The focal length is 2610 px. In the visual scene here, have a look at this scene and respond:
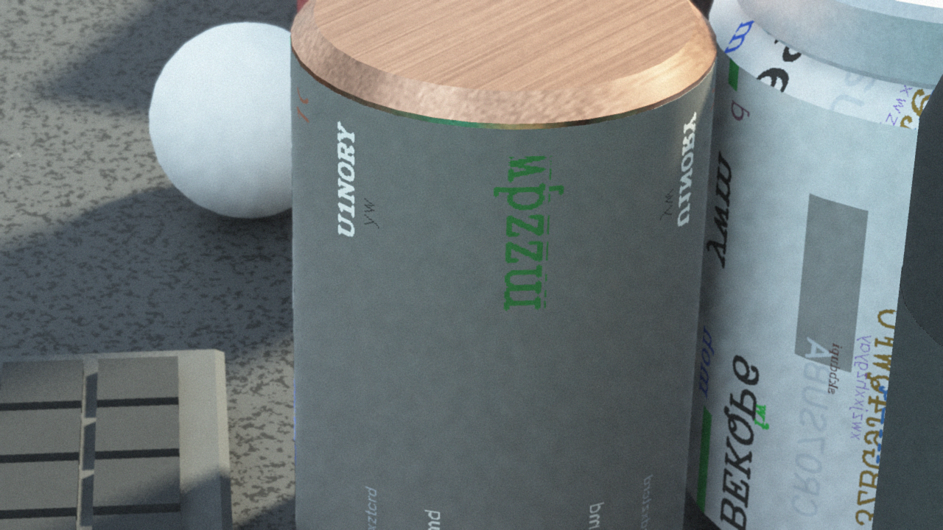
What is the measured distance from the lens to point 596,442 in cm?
45.4

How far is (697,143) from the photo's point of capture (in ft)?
1.46

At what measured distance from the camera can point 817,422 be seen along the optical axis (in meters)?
0.47

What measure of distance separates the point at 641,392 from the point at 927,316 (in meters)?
0.12

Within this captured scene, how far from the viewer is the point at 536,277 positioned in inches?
17.10

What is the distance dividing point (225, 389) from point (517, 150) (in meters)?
0.13

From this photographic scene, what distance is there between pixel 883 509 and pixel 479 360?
0.315 ft

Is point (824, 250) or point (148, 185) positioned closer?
point (824, 250)

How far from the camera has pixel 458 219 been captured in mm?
430

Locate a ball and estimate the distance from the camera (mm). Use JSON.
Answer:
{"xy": [228, 120], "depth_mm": 592}

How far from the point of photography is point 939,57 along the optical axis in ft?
1.42

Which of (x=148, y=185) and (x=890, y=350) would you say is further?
(x=148, y=185)

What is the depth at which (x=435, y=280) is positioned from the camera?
43.6cm

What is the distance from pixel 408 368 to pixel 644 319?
0.04 m

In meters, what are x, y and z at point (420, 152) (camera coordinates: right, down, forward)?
(-0.008, -0.018, 0.426)

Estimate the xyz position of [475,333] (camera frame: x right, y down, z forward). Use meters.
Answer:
(0.001, 0.011, 0.439)

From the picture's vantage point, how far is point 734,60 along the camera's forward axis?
1.509 ft

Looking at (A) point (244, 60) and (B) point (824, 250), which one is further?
(A) point (244, 60)
